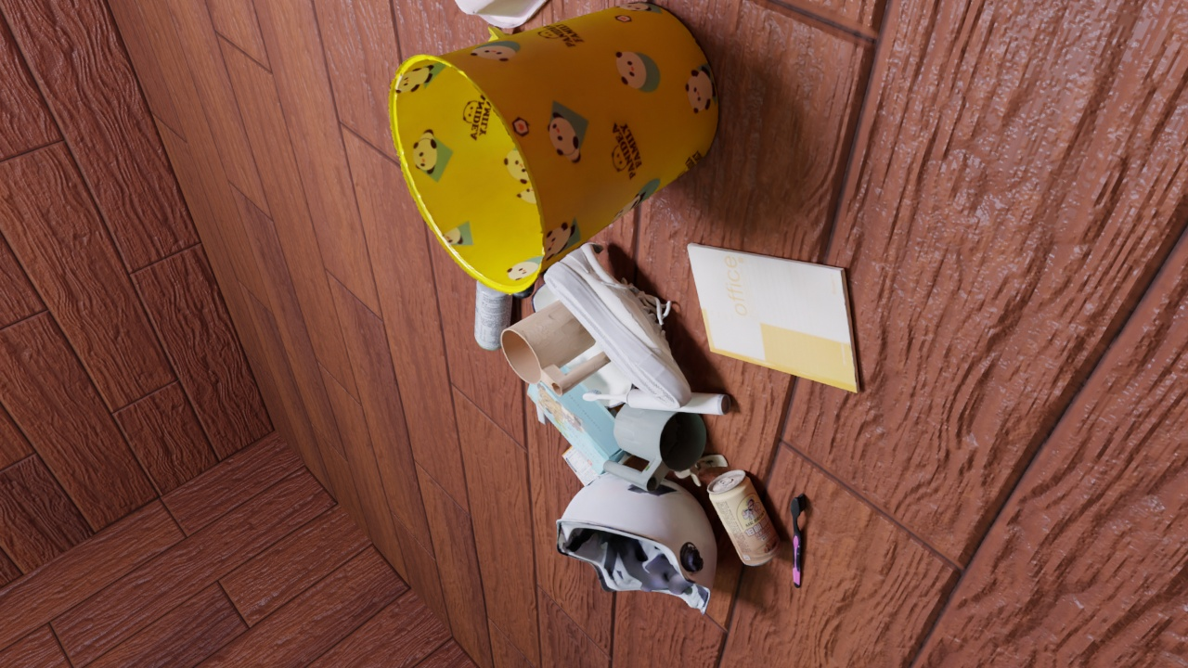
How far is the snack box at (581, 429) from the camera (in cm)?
124.4
